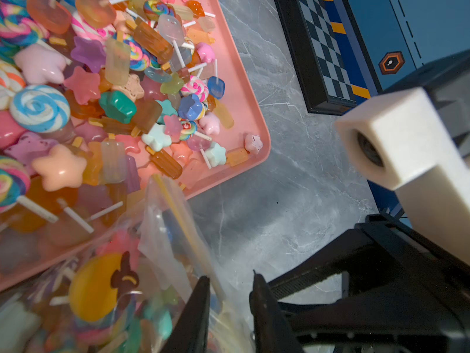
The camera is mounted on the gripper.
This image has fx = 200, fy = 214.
### What distance separates the swirl lollipop seen at (40, 109) from the camera, in centimeters? Tell me briefly.
Looks like 11.5 centimetres.

### Lining up with the swirl lollipop seen at (40, 109) — what's the left/right and up/down move for the gripper, in centimeters? Tell me briefly.
11.2 centimetres to the left and 6.7 centimetres up.

### In which direction and by how much should the end effector translate sideways to align with the ziploc bag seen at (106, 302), in centimeters? Tell me briefly.
Close to 5.9 centimetres to the left.

